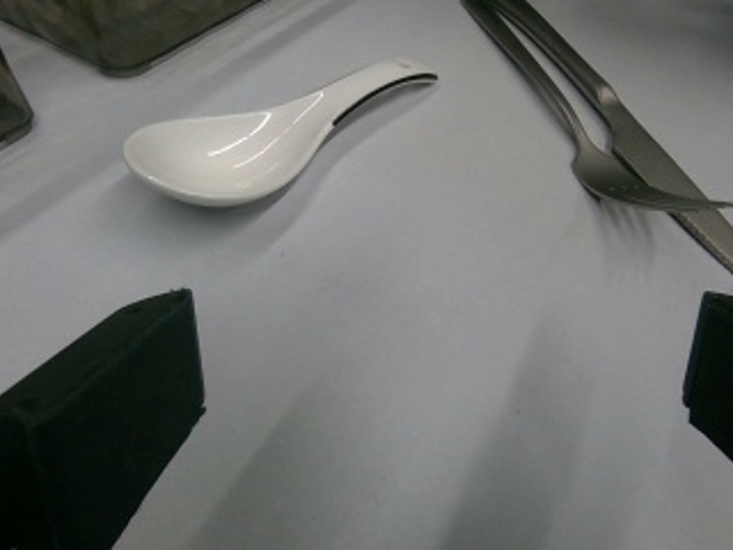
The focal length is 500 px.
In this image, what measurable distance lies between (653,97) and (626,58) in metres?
0.034

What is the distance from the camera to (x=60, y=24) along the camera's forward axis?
0.191 m

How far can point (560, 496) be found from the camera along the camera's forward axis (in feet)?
0.387

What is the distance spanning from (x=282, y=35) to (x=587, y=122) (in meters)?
0.141

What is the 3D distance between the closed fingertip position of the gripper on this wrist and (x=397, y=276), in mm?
42

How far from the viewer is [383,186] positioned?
6.91 inches

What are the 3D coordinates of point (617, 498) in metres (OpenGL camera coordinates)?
(0.062, -0.055, -0.119)

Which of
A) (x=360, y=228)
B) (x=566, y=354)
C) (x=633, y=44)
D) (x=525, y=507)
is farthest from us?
(x=633, y=44)

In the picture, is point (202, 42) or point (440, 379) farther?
point (202, 42)

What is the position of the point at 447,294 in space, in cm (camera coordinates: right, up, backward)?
(2.5, -0.6, -15.1)

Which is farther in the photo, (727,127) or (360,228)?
(727,127)

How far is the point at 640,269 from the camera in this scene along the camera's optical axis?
16.3 centimetres

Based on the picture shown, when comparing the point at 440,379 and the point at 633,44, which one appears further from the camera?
the point at 633,44

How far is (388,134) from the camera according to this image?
19.2 cm

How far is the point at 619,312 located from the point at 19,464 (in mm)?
153

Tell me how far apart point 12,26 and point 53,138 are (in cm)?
7.4

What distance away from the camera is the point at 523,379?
13.6cm

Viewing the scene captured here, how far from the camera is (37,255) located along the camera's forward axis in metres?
0.147

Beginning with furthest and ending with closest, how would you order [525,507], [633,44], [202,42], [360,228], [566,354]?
[633,44]
[202,42]
[360,228]
[566,354]
[525,507]

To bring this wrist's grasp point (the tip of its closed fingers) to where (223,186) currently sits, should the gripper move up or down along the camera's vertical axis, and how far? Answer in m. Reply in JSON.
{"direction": "up", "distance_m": 0.035}

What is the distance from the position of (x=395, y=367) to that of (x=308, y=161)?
7.5cm

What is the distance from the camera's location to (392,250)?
159mm

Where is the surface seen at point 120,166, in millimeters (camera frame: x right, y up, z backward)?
(-81, 36, -170)

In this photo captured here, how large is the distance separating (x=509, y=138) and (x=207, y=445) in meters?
0.157

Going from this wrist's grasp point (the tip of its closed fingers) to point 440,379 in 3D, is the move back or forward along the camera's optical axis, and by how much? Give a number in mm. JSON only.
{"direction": "forward", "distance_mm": 21}

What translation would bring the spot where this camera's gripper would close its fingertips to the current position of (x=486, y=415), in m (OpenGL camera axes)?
(0.015, -0.030, -0.016)

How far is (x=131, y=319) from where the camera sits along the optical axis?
74 mm
